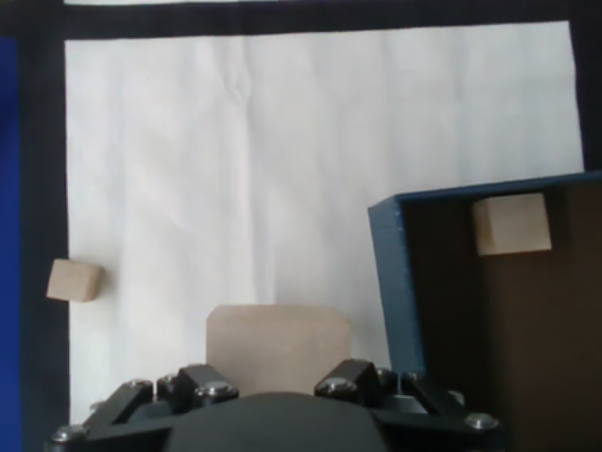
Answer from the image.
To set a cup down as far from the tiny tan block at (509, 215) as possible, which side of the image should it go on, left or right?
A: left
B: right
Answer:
A
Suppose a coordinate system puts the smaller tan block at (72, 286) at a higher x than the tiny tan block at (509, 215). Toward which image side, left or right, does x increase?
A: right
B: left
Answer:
B
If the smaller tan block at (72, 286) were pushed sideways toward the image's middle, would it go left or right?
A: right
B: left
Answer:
A
